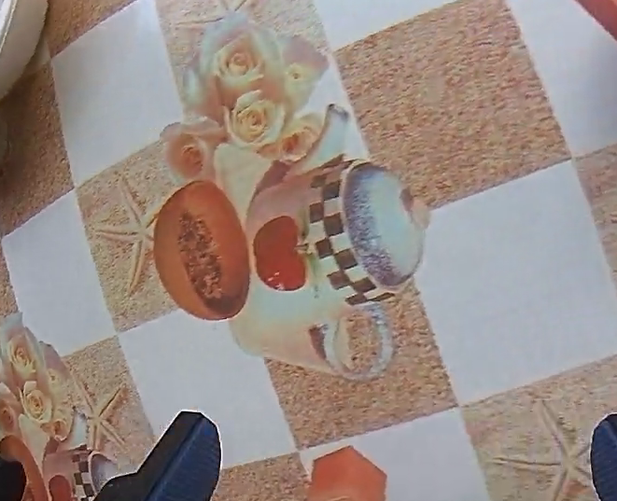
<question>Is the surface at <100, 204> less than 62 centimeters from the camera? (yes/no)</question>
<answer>yes</answer>
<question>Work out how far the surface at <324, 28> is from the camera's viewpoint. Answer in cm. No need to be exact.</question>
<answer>21 centimeters</answer>
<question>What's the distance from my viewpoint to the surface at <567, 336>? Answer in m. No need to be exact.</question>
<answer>0.19 meters</answer>
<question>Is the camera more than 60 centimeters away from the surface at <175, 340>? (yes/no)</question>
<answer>no</answer>
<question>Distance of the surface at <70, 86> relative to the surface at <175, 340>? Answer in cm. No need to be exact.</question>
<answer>13 centimeters</answer>
